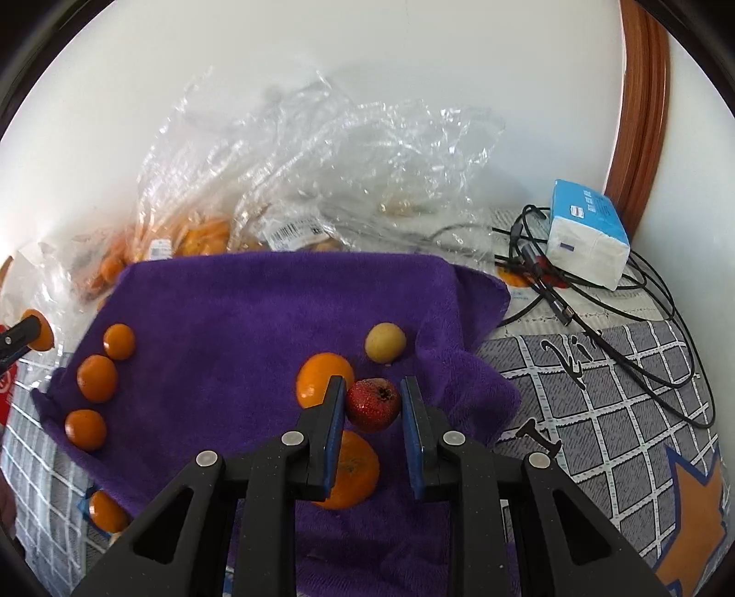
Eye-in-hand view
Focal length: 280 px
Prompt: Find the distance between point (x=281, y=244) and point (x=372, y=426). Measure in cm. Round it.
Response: 19 cm

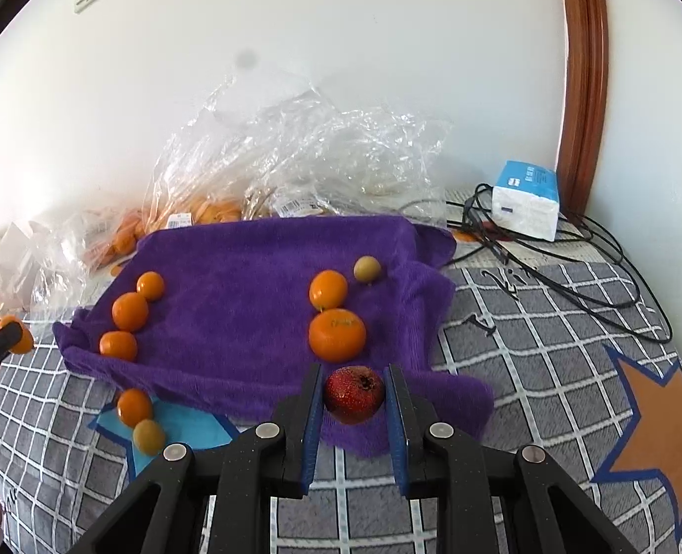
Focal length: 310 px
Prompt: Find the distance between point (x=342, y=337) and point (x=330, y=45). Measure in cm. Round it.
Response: 39 cm

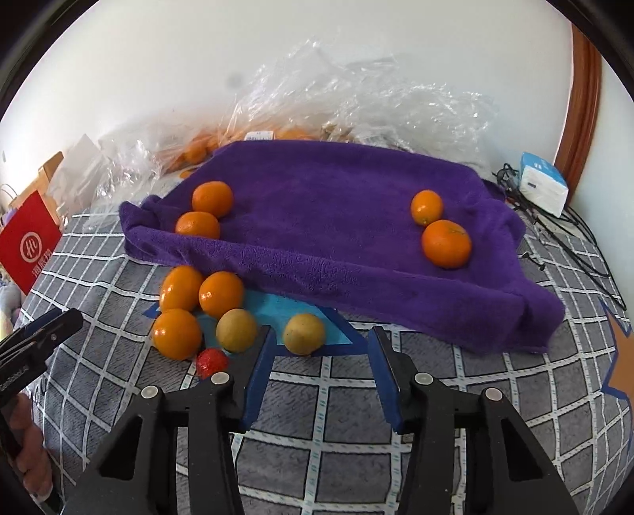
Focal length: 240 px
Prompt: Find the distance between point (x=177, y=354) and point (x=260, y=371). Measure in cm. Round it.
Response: 8 cm

